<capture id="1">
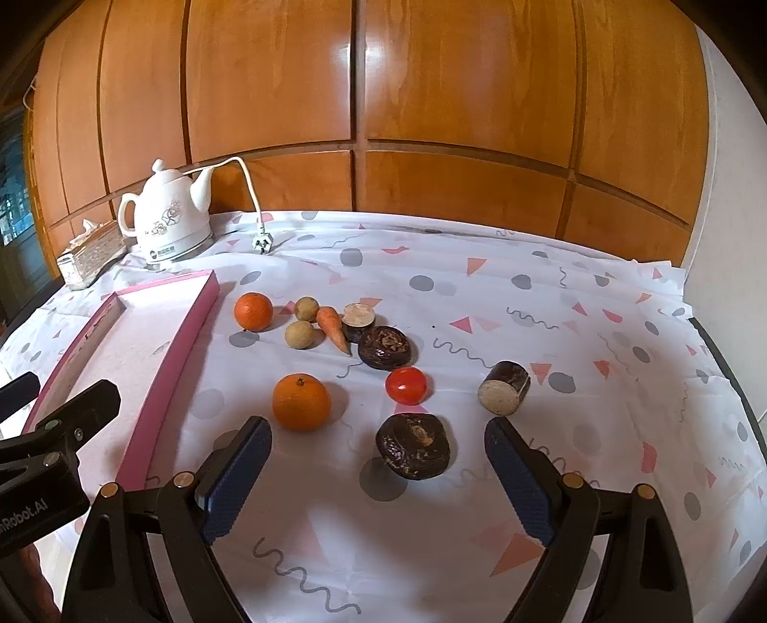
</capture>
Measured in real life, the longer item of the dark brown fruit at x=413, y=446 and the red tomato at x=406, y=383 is the dark brown fruit.
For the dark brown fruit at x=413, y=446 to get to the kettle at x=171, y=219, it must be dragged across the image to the left.
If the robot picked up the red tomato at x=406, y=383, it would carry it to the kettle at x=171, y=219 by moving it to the left in the frame.
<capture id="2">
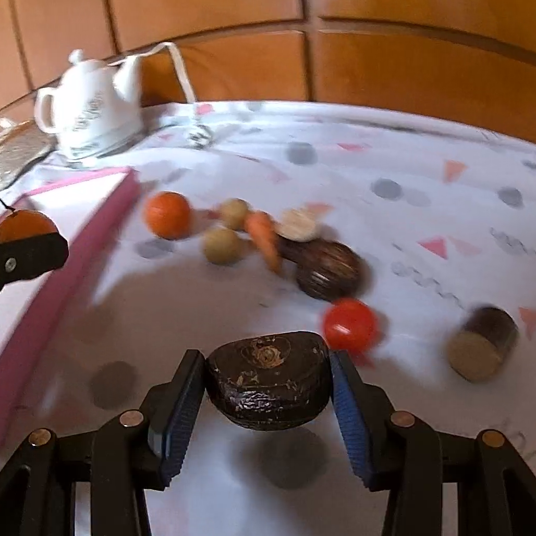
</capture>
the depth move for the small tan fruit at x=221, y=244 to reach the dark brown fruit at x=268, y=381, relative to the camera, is closer
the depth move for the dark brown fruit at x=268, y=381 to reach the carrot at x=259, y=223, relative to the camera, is farther
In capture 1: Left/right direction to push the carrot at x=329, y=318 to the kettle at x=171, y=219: left.
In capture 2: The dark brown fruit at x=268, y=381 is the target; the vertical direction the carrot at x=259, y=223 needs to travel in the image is down.
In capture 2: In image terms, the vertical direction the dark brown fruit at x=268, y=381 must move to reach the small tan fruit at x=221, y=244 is up.
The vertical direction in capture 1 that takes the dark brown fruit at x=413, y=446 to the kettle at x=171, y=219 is up.
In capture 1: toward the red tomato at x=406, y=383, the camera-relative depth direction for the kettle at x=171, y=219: closer
